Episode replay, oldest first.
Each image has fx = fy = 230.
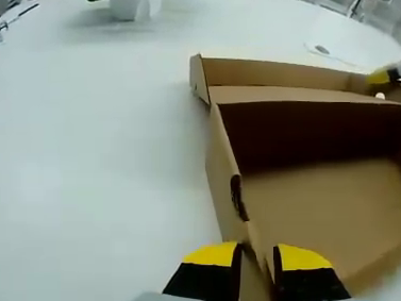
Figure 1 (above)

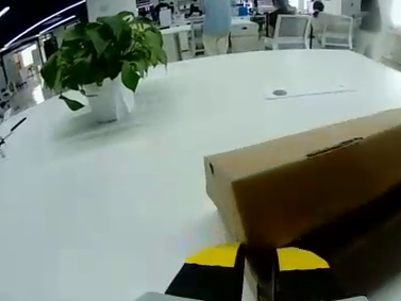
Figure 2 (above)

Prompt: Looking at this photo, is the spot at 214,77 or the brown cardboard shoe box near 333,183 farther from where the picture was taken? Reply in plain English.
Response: The spot at 214,77.

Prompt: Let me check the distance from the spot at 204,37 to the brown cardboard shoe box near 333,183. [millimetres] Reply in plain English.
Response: Close to 2845 millimeters.

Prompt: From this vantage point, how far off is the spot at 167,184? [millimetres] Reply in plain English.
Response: Maybe 366 millimeters.

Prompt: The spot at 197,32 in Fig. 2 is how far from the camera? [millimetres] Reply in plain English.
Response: 2658 millimeters, roughly.

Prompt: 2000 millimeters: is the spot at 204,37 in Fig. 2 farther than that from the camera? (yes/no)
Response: yes

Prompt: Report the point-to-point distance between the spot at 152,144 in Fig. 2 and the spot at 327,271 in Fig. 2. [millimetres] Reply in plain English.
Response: About 434 millimeters.

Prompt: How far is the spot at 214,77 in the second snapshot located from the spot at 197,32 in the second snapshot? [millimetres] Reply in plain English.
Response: 2280 millimeters

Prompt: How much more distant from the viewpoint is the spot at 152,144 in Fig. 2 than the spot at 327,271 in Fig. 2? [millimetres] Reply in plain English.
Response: Roughly 402 millimeters farther from the camera.

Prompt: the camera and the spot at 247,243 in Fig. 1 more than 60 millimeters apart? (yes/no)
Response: yes

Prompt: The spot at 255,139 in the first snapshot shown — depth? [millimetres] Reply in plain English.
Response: It's roughly 198 millimeters from the lens.

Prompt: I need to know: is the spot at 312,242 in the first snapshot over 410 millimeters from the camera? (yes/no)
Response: no

